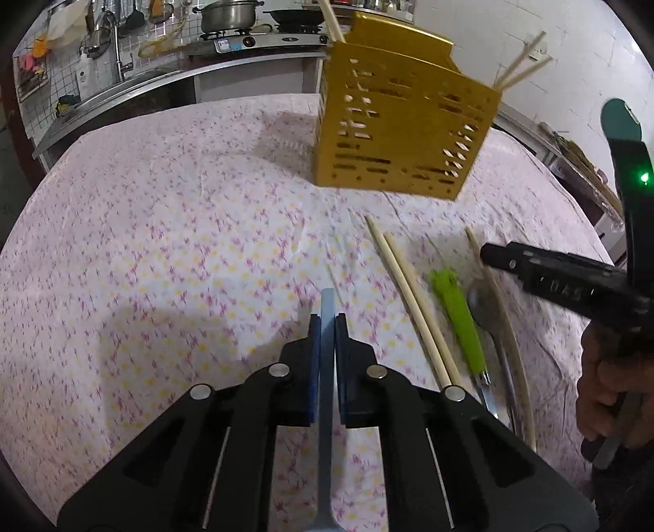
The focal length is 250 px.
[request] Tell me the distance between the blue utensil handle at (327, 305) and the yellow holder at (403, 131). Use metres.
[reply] Somewhere around 0.155 m.
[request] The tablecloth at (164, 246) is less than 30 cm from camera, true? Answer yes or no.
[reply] Yes
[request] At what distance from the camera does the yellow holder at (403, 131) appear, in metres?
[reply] That's 0.184 m.
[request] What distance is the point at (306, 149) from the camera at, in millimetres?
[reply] That's 262 mm.
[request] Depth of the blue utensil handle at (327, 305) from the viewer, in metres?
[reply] Maybe 0.129 m.
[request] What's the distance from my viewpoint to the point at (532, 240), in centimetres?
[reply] Around 23.0 cm.
